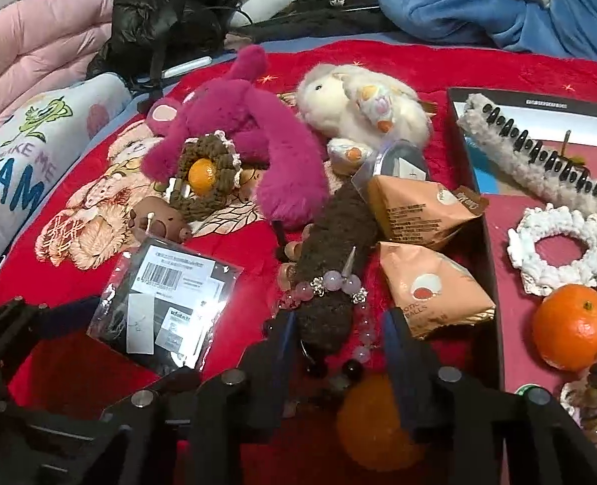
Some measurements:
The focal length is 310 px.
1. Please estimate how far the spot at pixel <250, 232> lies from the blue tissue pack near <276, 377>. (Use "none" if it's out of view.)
none
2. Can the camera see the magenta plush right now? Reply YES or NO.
YES.
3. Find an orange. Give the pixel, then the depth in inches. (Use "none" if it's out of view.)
<377, 420>, 3.5 inches
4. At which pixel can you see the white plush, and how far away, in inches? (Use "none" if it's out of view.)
<362, 111>, 6.5 inches
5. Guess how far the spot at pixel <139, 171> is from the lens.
About 11.7 inches.
